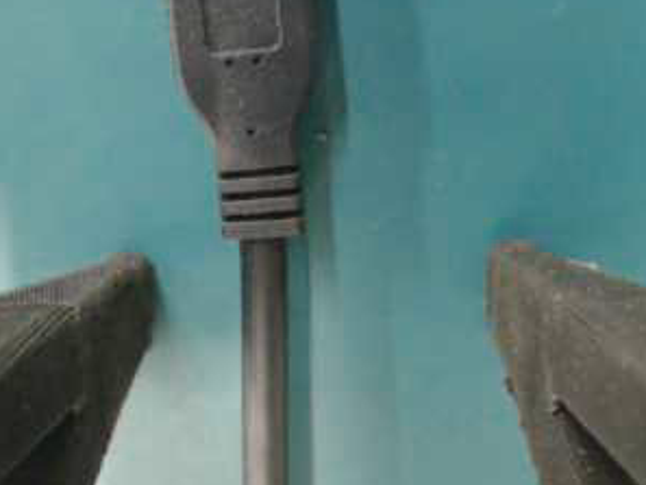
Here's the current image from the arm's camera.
| range to the spot at x=155, y=1 | 15.5 centimetres |
| 3D dist the spot at x=597, y=55 to the spot at x=98, y=151 | 5.7 centimetres |
| Euclidean distance the spot at x=427, y=231 to the spot at x=362, y=459 | 3.1 centimetres |
| the spot at x=362, y=459 camera range | 17.6 centimetres |
| depth at the spot at x=98, y=151 | 16.1 centimetres |
| the spot at x=329, y=409 z-depth | 17.3 centimetres |
